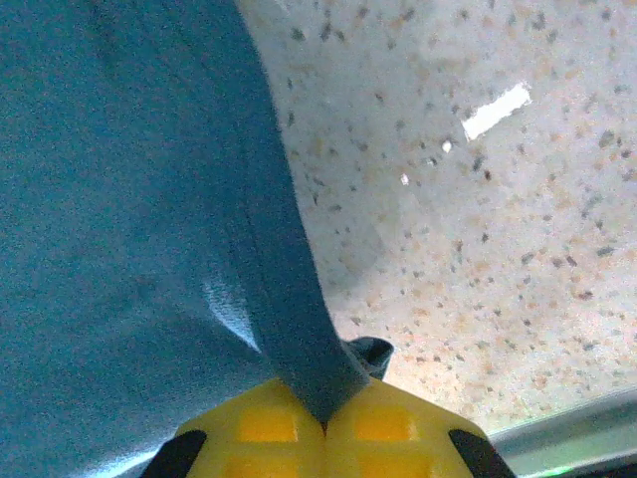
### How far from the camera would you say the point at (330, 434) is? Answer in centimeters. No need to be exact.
I'd estimate 6 cm.

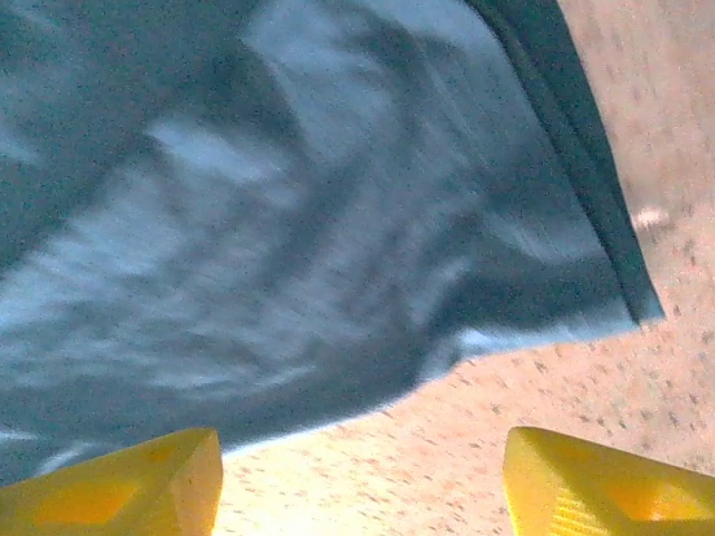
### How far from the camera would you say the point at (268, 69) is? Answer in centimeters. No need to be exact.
I'd estimate 15 cm.

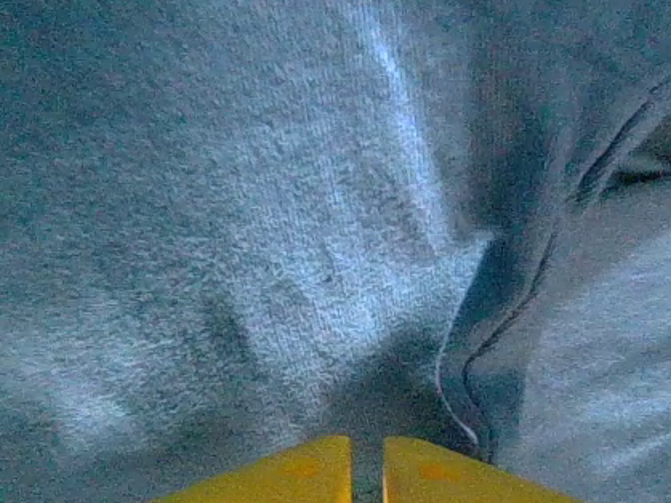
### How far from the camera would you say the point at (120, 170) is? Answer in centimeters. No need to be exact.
I'd estimate 9 cm.

